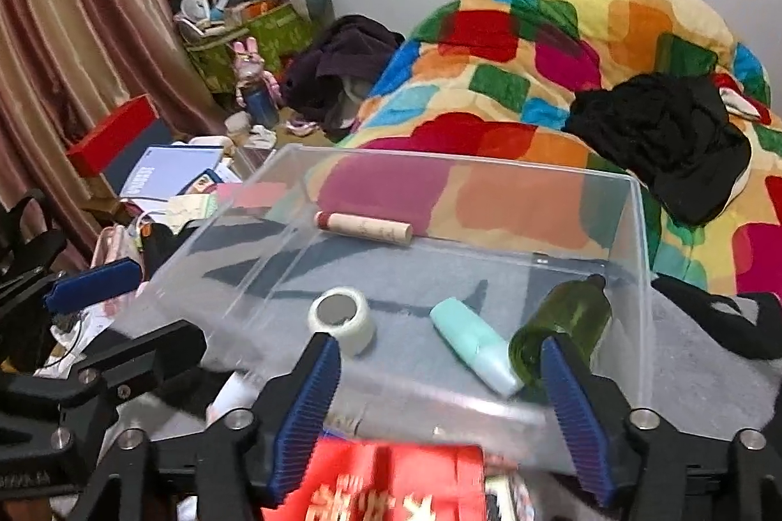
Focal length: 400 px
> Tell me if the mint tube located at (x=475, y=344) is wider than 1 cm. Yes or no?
Yes.
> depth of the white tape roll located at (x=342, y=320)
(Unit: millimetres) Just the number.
236
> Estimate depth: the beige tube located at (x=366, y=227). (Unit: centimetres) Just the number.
30.1
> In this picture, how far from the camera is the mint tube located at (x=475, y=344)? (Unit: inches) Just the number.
8.4
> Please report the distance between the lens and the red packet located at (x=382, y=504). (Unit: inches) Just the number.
5.4
